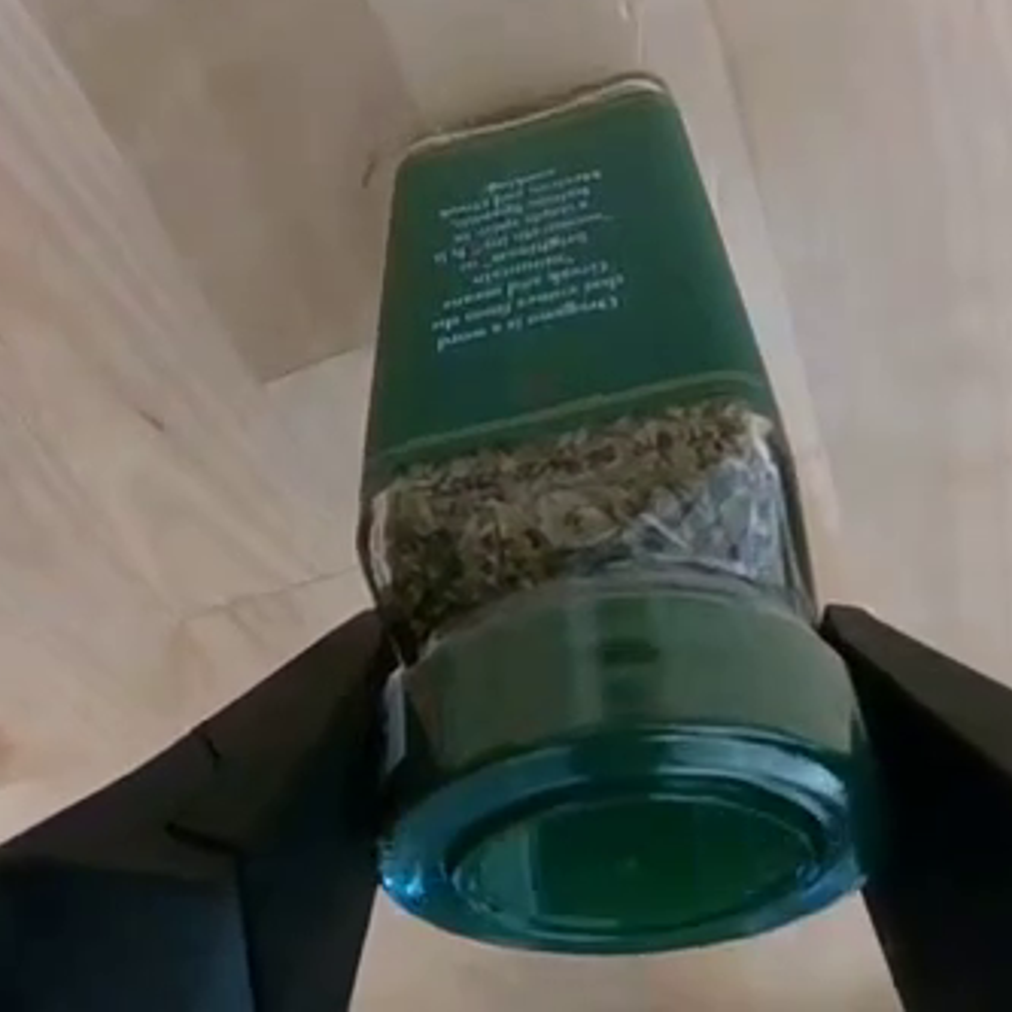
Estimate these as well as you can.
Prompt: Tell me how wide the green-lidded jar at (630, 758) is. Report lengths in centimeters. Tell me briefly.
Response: A gripper closing on the green-lidded jar at (630, 758) needs an opening of about 4.1 centimeters.

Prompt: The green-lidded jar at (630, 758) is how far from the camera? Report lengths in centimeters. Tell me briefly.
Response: The green-lidded jar at (630, 758) sits 7.1 centimeters from the camera.

